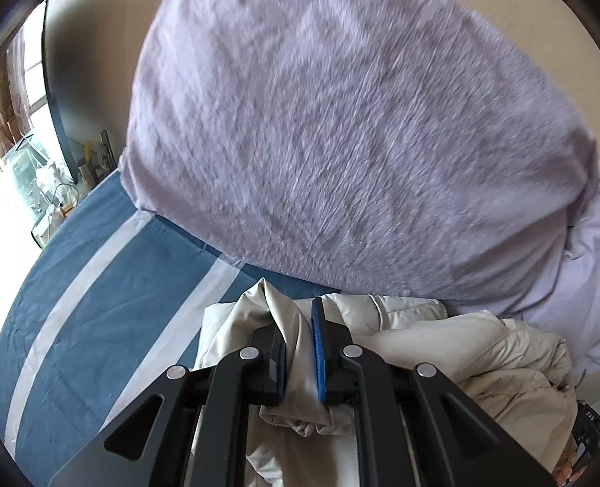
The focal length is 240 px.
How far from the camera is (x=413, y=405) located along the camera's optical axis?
5.7 centimetres

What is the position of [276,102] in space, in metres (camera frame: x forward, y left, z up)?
(0.147, 0.016, 0.098)

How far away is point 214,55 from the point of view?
0.14 meters

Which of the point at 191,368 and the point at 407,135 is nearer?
the point at 407,135

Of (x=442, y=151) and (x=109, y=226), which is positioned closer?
(x=442, y=151)

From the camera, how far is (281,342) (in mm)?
86

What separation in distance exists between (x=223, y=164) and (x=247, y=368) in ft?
0.52

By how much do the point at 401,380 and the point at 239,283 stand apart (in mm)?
195

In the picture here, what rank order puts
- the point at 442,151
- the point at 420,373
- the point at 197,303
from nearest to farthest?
the point at 420,373 < the point at 442,151 < the point at 197,303

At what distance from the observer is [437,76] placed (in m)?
0.11

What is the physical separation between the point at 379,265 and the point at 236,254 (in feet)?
0.46

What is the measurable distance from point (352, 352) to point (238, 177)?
15.7cm

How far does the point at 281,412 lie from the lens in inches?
2.82

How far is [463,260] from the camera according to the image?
0.555 feet

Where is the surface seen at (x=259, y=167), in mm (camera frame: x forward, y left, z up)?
(175, 31, 58)

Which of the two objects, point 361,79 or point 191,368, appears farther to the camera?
point 191,368

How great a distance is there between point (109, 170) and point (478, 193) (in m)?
0.86

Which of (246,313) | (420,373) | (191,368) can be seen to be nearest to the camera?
(420,373)

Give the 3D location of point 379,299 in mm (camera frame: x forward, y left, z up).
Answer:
(232, -81, -57)

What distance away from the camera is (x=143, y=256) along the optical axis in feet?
0.74

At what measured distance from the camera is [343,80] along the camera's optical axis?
129 mm

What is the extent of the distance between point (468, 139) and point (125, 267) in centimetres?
33.3

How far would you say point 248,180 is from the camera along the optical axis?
0.18 m
